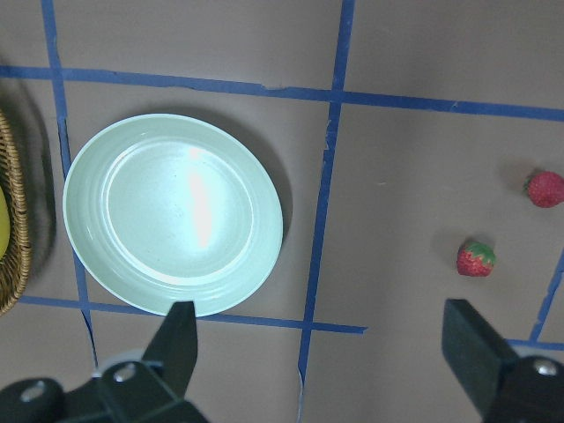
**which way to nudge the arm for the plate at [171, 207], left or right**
left

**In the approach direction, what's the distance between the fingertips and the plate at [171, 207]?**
about 22.5 cm

